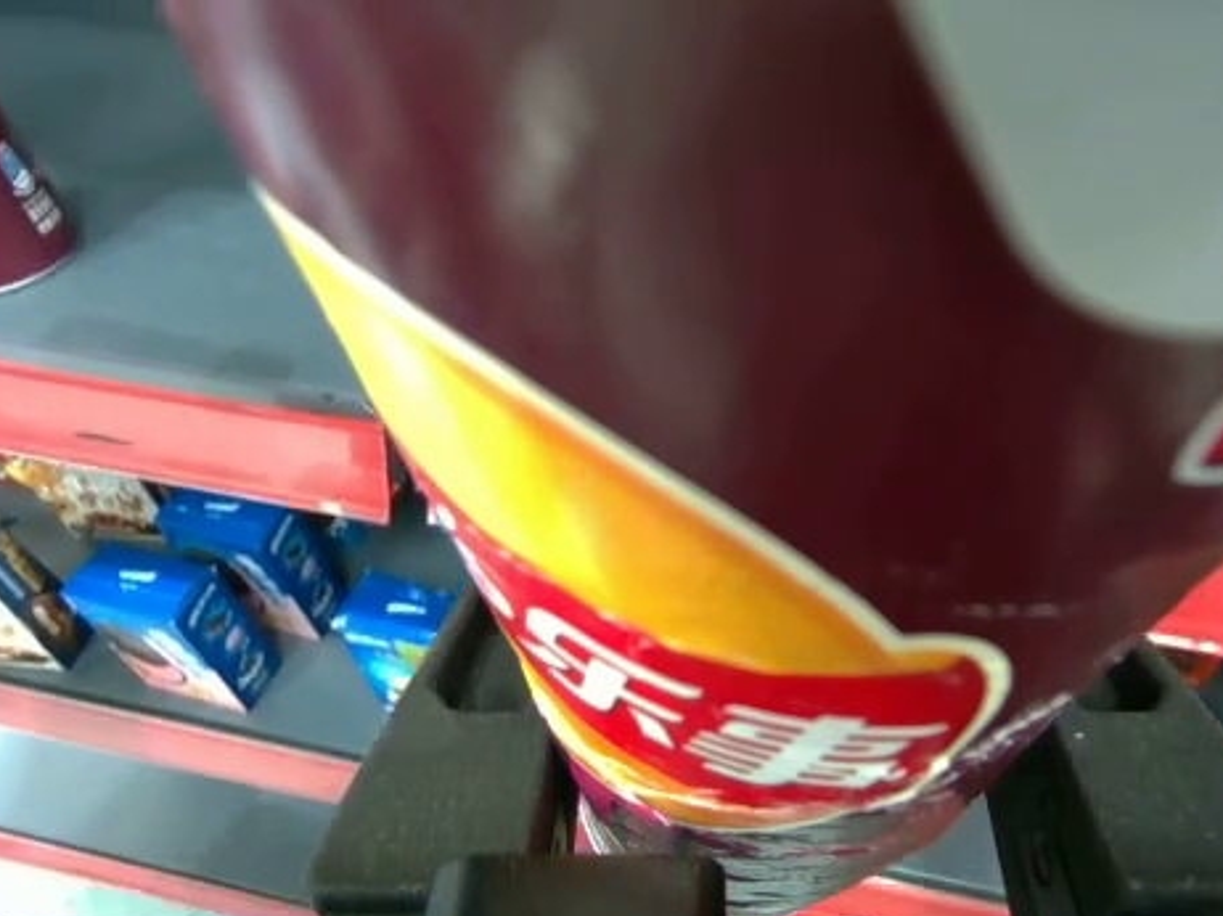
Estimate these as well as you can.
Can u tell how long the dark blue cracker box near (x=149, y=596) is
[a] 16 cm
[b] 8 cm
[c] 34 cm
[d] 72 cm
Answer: [a] 16 cm
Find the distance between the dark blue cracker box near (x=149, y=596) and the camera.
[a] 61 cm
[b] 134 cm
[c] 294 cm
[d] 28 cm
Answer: [a] 61 cm
